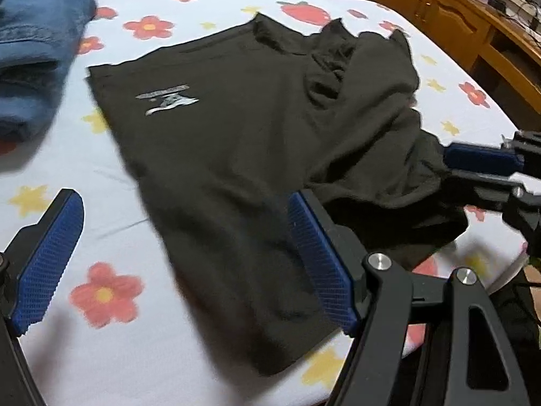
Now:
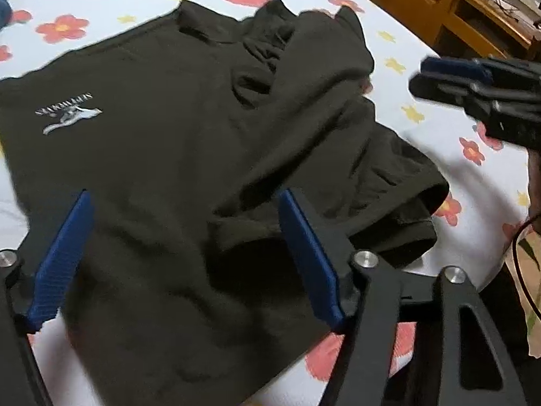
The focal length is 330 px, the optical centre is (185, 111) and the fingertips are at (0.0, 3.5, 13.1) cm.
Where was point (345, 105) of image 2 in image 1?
[398, 112]
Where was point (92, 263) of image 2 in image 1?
[202, 216]
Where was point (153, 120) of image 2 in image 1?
[243, 111]
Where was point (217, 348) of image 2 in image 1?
[306, 293]
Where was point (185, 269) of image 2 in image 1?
[280, 227]
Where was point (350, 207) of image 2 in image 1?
[404, 187]
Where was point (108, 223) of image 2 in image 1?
[213, 185]
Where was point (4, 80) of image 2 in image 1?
[103, 66]
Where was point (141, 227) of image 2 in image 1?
[241, 191]
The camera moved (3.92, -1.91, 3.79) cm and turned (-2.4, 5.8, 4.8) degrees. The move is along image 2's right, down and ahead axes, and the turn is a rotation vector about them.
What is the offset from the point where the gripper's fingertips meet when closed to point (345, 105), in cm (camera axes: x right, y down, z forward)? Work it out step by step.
In image 1: (398, 112)
Lens distortion: too large to triangulate
Depth by eye ≈ 19.2 cm
Right of the camera ≈ 10.2 cm
Down from the camera ≈ -0.4 cm
Offset = (right, down, depth) - fingertips = (10.2, -0.4, 19.2) - (0.0, 3.5, 13.1) = (10.2, -3.9, 6.1) cm
Between the fingers? no
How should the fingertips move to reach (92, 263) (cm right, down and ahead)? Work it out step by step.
In image 1: (202, 216)
Lens distortion: too large to triangulate
Depth by eye ≈ 13.6 cm
Right of the camera ≈ -4.2 cm
Down from the camera ≈ 7.0 cm
Offset = (right, down, depth) - fingertips = (-4.2, 7.0, 13.6) - (0.0, 3.5, 13.1) = (-4.2, 3.5, 0.5) cm
Between the fingers? no
